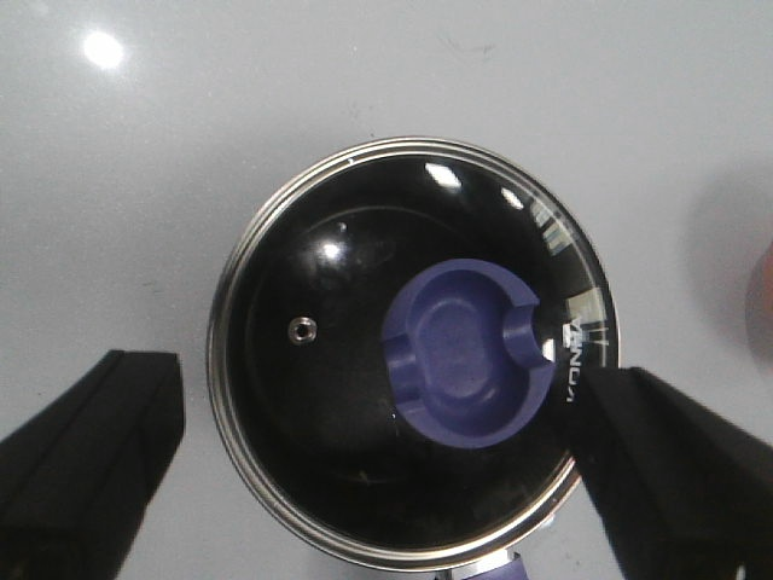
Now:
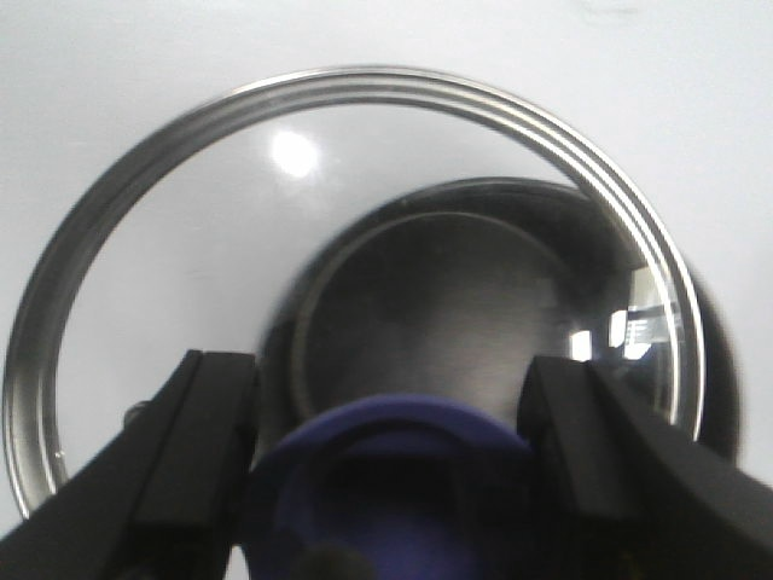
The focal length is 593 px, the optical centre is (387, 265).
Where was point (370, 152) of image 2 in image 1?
[295, 165]
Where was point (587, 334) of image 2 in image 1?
hidden
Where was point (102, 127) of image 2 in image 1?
[63, 166]
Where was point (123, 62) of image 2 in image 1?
[79, 111]
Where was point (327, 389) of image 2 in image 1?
[284, 368]
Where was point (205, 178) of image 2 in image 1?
[157, 199]
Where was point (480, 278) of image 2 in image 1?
[400, 256]
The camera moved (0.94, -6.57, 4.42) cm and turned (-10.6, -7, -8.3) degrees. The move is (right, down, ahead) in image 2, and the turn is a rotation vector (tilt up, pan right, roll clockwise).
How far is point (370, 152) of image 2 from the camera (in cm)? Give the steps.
Same point in image 1: (295, 165)
Lens distortion: small
Corrected for the turn = (295, 165) rotated by (10.6, 7, 8.3) degrees = (389, 41)
Disparity in y = 41 - 152 = -111 px
Pixels from centre = 41 - 265 = -224 px
Depth = (focal length * move down - pixels from centre * move ahead) / disparity = (593 * (-6.57) - (-224) * 4.42) / (-111) = (-3896.01 - (-990.08)) / (-111) = -2905.93 / (-111) = 26.2 cm
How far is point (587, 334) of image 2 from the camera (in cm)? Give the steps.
Same point in image 1: hidden, so can't triangulate
Estimated depth ≈ 26.6 cm
